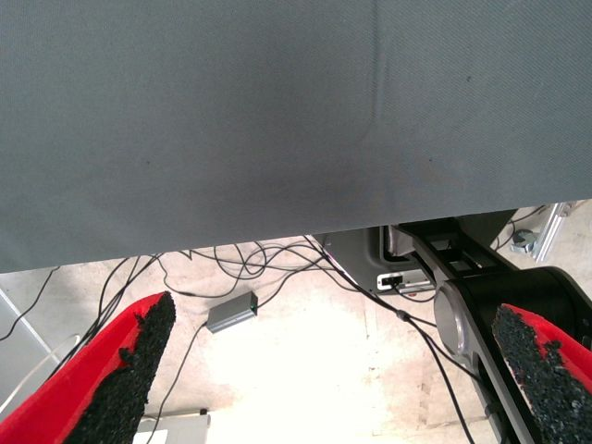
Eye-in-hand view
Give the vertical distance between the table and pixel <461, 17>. About 0 millimeters
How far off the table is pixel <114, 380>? About 143 millimeters
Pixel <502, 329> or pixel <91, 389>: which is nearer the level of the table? Pixel <502, 329>
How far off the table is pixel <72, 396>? About 148 millimeters
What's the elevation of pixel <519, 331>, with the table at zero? About 132 millimeters
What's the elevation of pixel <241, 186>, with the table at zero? About 0 millimeters
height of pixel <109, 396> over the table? About 147 millimeters
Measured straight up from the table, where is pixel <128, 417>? About 145 millimeters
